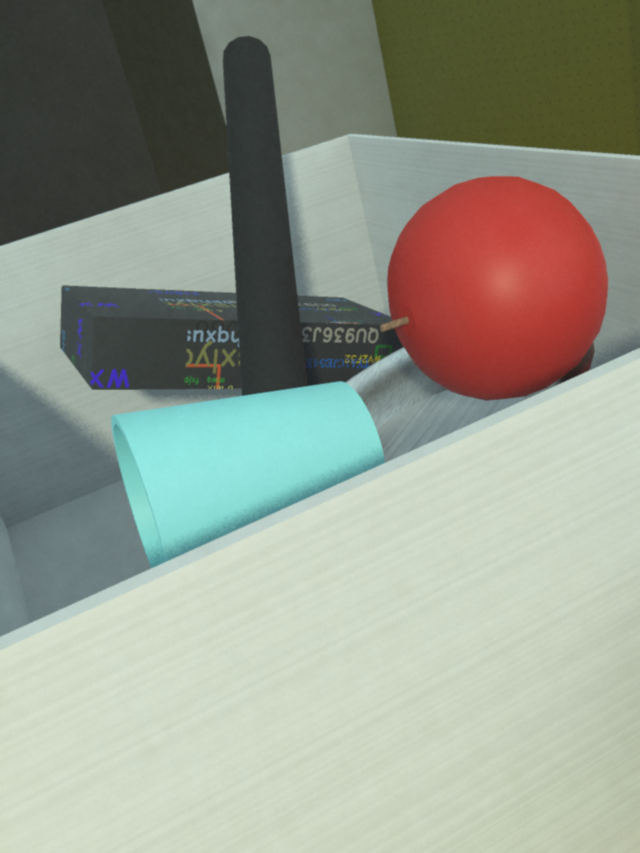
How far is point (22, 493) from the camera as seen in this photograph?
1.812ft

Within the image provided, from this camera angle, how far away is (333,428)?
10.99 inches

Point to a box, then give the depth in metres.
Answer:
(203, 338), 0.423 metres

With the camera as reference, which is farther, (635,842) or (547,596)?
(635,842)

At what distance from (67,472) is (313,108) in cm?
378.0

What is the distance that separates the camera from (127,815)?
0.174m

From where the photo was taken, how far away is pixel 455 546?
7.38 inches

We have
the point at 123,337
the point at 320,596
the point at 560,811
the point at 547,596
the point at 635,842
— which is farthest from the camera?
the point at 123,337

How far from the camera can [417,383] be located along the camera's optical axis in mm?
397

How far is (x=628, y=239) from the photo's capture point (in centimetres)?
36.6

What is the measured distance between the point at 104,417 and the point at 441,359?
0.319m

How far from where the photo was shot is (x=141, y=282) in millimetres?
540

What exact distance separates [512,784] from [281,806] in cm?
6.6

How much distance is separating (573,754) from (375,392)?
0.679 feet

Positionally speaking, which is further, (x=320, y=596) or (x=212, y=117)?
(x=212, y=117)

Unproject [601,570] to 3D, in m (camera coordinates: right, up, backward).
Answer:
(0.068, -0.035, -0.210)

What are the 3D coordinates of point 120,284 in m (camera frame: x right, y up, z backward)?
(-0.123, 0.088, -0.535)

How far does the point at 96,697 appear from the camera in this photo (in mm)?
162
